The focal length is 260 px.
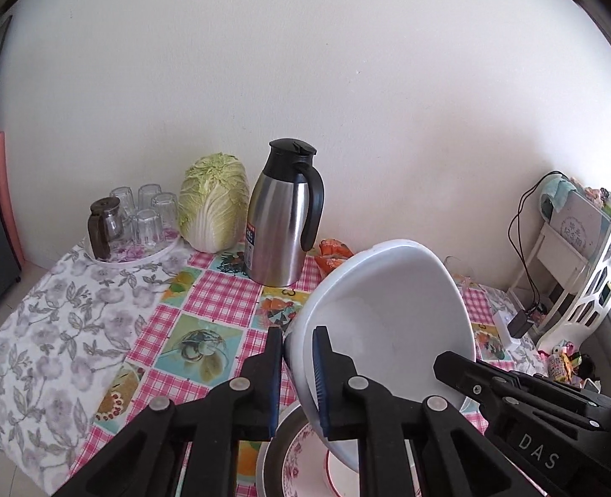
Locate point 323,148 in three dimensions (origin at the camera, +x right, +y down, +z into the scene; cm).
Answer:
(4.2, -23.5, 57.6)

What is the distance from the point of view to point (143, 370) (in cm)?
29.6

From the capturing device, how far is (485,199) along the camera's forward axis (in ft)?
1.961

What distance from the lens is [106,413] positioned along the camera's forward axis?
0.217 m

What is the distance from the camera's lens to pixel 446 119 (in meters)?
0.507

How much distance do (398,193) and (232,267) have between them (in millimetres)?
441

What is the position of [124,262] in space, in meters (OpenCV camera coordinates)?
(-0.384, 0.024, 0.454)

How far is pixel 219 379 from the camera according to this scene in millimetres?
323

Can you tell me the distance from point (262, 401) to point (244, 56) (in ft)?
2.109

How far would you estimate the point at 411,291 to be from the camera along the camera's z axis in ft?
0.485

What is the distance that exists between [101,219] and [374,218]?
2.151 ft

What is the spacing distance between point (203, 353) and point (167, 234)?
330 millimetres

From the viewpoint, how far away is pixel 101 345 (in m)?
0.301

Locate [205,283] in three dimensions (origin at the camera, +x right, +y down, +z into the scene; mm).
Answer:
(-196, 67, 478)

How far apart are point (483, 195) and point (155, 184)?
90.0 cm

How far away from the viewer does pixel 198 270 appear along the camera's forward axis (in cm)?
50.7

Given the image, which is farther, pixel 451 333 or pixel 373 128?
pixel 373 128

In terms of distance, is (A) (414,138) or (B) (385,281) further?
(A) (414,138)

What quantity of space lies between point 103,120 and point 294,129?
581 mm

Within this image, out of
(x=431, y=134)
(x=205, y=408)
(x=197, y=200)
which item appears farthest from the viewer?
(x=431, y=134)

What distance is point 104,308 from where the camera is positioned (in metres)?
0.359

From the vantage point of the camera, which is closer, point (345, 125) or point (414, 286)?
point (414, 286)

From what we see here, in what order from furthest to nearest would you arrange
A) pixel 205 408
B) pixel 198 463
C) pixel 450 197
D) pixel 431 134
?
1. pixel 450 197
2. pixel 431 134
3. pixel 205 408
4. pixel 198 463
